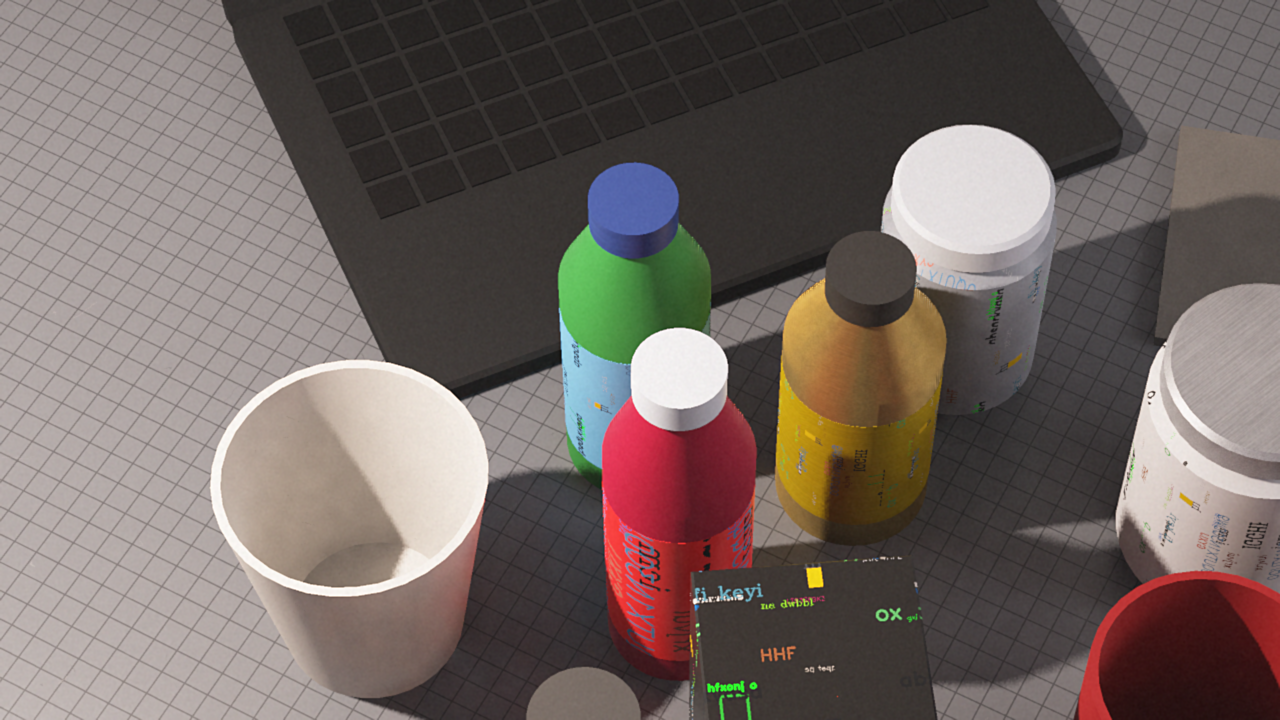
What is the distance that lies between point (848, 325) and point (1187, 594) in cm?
14.1

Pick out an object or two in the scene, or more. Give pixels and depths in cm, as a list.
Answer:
- bottle (623, 298): 98.4 cm

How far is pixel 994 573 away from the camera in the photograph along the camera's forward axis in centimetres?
105.8

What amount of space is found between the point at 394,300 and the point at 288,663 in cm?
15.2

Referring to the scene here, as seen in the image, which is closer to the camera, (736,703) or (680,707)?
(736,703)

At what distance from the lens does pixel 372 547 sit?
1062mm

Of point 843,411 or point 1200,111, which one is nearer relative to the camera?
point 843,411

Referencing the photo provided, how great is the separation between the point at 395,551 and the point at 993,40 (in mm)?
326

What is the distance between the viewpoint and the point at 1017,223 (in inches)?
39.91

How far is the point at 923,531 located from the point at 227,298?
28.2cm

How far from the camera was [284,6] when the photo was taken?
47.04 inches

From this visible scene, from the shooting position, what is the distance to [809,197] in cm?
113.8

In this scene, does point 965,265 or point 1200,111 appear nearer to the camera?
point 965,265

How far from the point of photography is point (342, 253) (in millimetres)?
1126

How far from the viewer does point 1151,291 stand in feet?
3.70

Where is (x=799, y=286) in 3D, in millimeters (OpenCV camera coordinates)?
(61, -28, 1129)

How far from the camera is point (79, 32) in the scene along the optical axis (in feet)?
3.95

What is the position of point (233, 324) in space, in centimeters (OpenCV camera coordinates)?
(-15.5, -1.4, 112.2)
